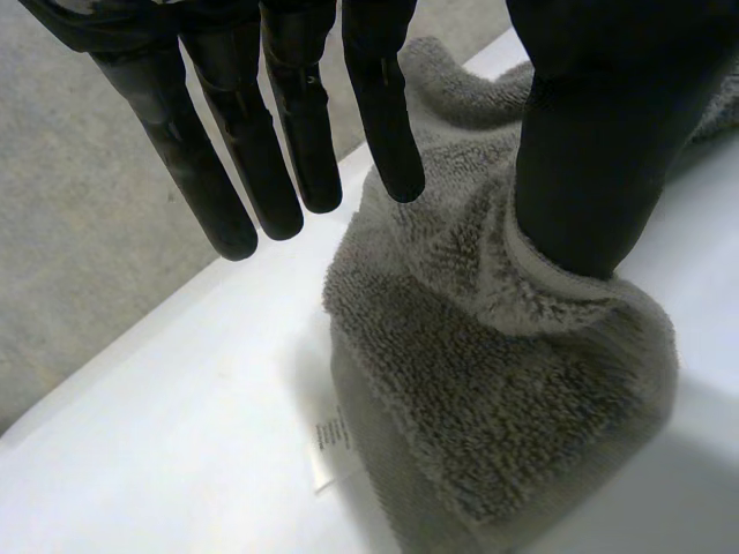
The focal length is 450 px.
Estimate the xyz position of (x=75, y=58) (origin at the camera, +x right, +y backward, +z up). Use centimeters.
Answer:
(-34.6, -52.7, 26.2)

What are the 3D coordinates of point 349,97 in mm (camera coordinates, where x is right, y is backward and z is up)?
(-31, -655, 266)

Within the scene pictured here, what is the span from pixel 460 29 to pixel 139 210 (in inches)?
21.36

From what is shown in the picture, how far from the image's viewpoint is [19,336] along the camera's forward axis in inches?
22.22

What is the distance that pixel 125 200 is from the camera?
57.7 centimetres

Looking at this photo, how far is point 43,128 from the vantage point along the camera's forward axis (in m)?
0.53

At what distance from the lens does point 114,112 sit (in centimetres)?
55.2

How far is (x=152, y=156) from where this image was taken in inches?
22.72

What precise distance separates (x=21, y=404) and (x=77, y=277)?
182 millimetres

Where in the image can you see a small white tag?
[329, 443]

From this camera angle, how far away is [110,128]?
0.55 m

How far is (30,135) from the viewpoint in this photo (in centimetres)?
52.6

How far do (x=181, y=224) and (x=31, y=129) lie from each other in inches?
7.61

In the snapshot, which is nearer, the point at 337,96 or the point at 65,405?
the point at 65,405

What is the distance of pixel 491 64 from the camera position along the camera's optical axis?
0.63 m

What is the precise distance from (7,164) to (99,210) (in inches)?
4.10

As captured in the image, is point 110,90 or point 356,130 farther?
point 356,130
